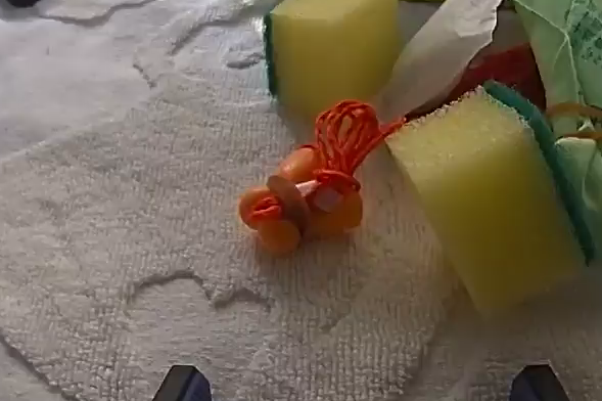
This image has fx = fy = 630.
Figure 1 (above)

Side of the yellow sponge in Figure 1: right.
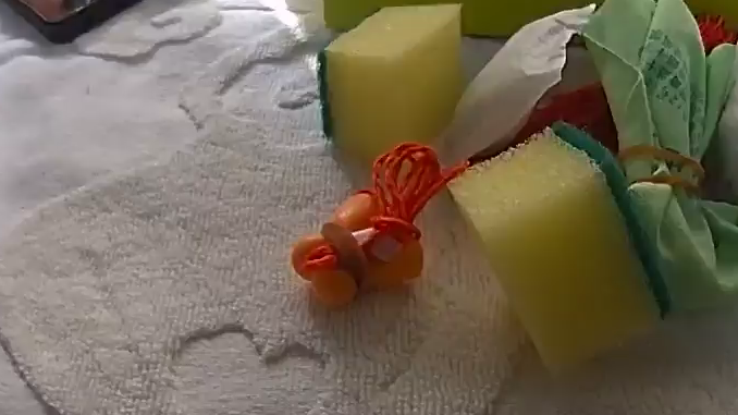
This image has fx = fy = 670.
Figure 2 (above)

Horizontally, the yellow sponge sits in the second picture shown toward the right.
